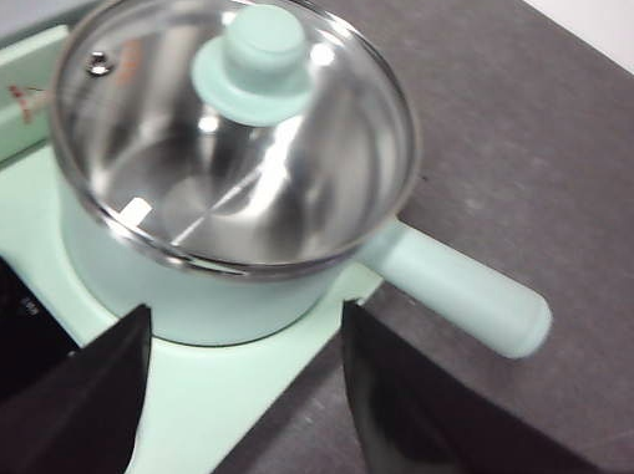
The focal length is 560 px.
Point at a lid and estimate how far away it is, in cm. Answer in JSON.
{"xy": [253, 163], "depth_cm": 28.8}
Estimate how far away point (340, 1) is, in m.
0.545
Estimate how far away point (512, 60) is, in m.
0.548
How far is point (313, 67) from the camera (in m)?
0.277
